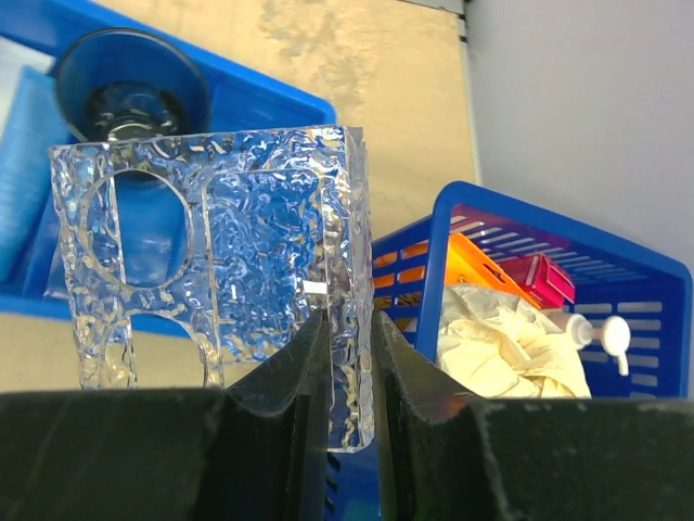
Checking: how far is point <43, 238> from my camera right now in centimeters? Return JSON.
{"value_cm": 29.8}
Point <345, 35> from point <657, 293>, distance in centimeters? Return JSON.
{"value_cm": 39.6}
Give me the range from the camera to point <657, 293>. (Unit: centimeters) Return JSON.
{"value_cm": 37.8}
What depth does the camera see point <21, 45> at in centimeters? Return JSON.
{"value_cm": 30.9}
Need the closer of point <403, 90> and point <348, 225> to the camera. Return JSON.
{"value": "point <348, 225>"}
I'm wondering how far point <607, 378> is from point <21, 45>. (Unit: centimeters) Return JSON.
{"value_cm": 56.8}
